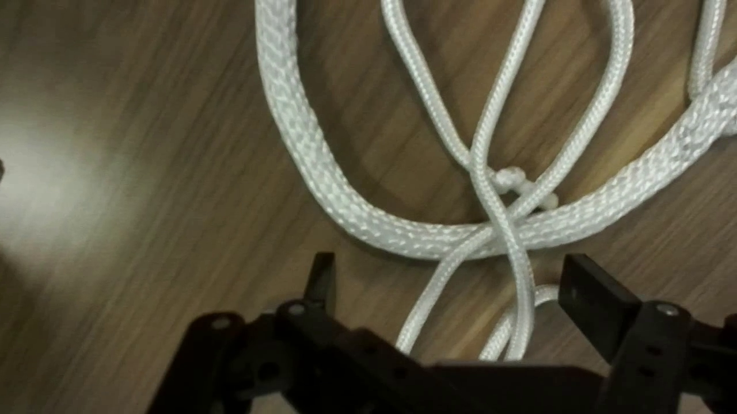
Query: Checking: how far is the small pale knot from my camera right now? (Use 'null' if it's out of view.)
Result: 16.1 centimetres
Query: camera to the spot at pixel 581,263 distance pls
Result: 14.6 centimetres
